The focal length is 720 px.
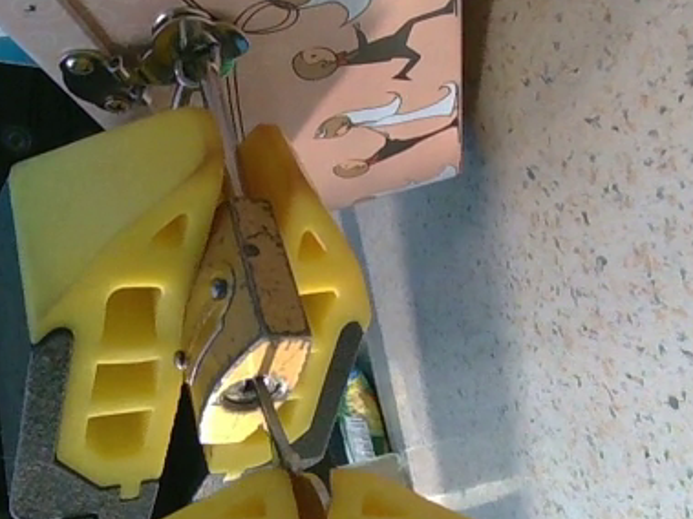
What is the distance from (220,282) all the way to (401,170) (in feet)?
0.443

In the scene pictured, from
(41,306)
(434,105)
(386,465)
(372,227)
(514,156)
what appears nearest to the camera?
(41,306)

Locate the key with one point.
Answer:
(297, 463)

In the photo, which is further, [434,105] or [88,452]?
[434,105]

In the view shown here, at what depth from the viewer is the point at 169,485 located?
14.2 cm

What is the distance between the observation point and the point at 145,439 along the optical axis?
11.7 centimetres

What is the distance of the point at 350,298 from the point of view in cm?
12.2

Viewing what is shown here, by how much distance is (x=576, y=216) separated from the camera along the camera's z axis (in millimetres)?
189

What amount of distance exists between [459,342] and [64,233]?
0.787 feet

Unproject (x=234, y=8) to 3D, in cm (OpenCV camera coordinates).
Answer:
(-2.1, -4.8, 13.4)

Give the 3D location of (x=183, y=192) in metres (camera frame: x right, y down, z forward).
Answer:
(-0.023, -0.009, 0.099)

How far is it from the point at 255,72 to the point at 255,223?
2.56 inches

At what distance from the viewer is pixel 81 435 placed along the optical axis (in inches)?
4.32

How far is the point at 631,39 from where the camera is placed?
148mm

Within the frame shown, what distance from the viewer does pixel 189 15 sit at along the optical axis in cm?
13.0

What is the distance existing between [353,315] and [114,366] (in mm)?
41

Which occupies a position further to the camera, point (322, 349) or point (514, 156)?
point (514, 156)

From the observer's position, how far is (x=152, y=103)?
5.74 inches

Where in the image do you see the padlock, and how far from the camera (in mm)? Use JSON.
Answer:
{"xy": [251, 306], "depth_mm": 93}
